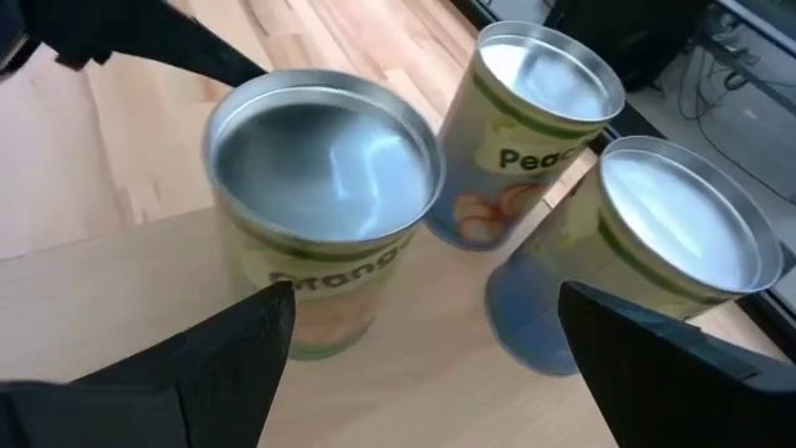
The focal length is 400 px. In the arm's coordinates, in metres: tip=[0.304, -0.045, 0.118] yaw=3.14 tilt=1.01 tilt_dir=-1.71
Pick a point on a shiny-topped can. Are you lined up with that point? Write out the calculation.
Shiny-topped can: pixel (540, 93)
Going straight down, the gripper lands at: (379, 381)
Offset right in the image ≈ 0.045 m
Offset up in the image ≈ 0.087 m
Image right, in the arm's axes = (cos(yaw), sin(yaw)) = (cos(3.14), sin(3.14)) = (-1.000, 0.002)
Image up, in the arm's axes = (-sin(yaw), cos(yaw)) = (-0.002, -1.000)
Move = offset right × image right + offset up × image up = 0.045 × (-1.000, 0.002) + 0.087 × (-0.002, -1.000) = (-0.045, -0.087) m
New position = tip + move = (0.304, -0.045) + (-0.045, -0.087) = (0.259, -0.132) m
Distance to move = √((-0.045)² + (-0.087)²) = 0.098 m
Lined up (within 0.02 m)? 0.098 ≥ 0.02, so no
